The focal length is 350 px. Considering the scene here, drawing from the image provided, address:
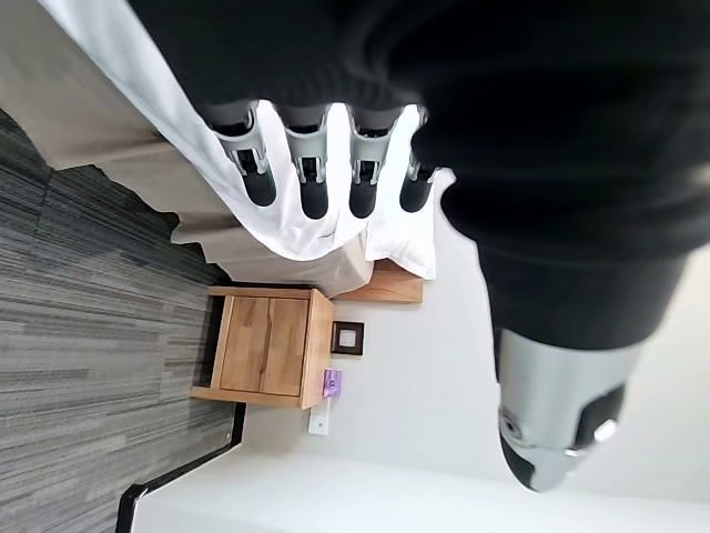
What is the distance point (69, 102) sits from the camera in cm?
34.6

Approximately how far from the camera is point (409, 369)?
1343 millimetres

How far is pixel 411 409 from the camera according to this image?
4.297 feet

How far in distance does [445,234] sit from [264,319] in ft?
2.602

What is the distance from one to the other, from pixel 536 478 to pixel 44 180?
3.030 feet

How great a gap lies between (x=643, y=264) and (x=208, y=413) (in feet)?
4.522

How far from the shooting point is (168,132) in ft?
1.227

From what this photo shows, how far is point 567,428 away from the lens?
9.8cm

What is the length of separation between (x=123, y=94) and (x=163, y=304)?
77.6 cm

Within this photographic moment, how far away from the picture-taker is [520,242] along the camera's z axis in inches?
2.63

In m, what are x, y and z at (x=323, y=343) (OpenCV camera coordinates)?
(-0.146, 0.212, 1.283)

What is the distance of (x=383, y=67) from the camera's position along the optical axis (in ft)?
0.200

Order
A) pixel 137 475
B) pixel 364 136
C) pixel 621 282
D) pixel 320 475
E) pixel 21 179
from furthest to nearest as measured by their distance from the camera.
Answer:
pixel 320 475
pixel 137 475
pixel 21 179
pixel 364 136
pixel 621 282

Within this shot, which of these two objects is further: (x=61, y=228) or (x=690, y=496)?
(x=690, y=496)

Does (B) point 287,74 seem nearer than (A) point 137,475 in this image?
Yes

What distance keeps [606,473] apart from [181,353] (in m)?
1.492

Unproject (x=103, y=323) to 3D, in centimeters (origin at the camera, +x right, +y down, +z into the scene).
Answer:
(-61.0, 8.8, 82.2)

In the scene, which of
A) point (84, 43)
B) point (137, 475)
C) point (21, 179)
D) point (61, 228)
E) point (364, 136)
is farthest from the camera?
point (137, 475)

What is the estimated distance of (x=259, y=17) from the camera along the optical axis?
62mm

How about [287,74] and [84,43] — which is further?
[84,43]

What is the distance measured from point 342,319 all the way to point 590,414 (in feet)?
4.387

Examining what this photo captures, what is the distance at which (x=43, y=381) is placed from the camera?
69.2 centimetres

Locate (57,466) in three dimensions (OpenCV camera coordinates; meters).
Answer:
(-0.639, 0.377, 0.722)
